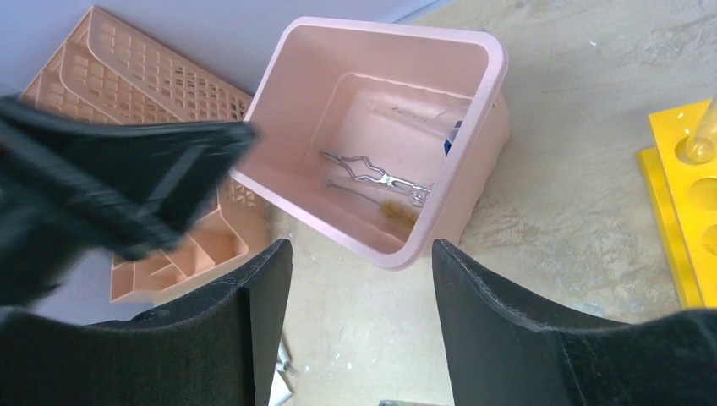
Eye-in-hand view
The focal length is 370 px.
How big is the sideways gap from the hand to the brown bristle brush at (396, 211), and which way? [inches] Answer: For the brown bristle brush at (396, 211): 1.7 inches right.
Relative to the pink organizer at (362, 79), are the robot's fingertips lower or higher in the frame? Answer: The robot's fingertips are lower in the frame.
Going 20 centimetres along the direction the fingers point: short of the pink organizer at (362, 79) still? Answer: Yes
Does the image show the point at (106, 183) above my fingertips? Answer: Yes.
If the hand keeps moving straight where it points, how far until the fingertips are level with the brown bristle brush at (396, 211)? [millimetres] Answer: 211 millimetres.
